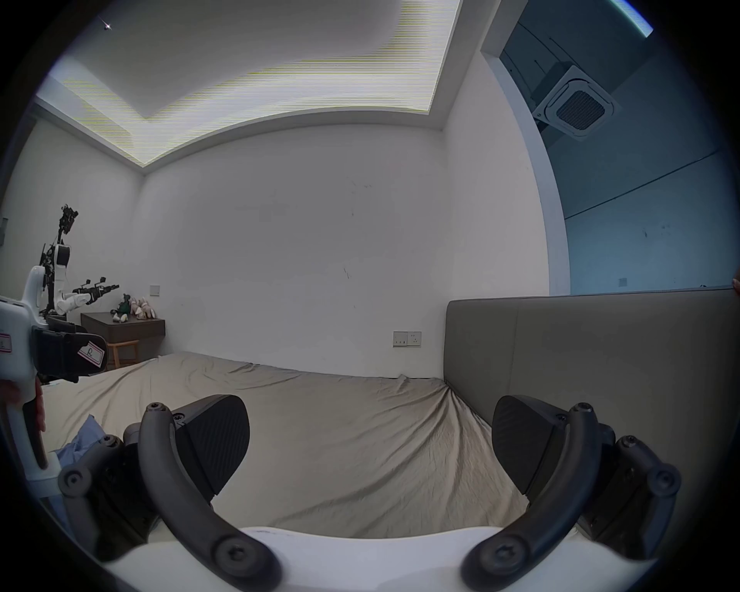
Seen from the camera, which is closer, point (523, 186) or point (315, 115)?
point (523, 186)

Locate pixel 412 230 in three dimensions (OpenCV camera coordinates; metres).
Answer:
(0.280, -0.430, 1.366)

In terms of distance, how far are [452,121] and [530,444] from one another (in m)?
1.77

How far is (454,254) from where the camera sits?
135.5 centimetres

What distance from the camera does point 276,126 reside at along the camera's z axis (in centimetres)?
134.9

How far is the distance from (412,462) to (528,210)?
2.962 ft

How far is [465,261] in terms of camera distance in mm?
1171

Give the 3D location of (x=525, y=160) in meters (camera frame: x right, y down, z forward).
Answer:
(0.554, -0.483, 0.552)

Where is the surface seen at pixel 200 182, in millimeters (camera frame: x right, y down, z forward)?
(-1500, -1011, 1388)

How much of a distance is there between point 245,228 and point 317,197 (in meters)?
0.57

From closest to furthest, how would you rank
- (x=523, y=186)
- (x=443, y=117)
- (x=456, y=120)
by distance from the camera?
(x=523, y=186) → (x=456, y=120) → (x=443, y=117)

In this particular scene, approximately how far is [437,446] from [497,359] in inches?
14.39

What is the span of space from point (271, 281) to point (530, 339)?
4.651 ft

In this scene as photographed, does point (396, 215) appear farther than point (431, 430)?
Yes

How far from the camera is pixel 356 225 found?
4.492ft

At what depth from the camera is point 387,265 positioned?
1362mm

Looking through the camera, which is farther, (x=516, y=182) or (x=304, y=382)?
(x=304, y=382)

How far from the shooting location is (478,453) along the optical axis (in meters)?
0.53

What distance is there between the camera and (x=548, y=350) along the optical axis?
1.382ft

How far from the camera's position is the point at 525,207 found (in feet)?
2.00

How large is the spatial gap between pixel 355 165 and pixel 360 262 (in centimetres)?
72.3

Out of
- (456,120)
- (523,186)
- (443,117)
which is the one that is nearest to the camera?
(523,186)

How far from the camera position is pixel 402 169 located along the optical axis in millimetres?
1377
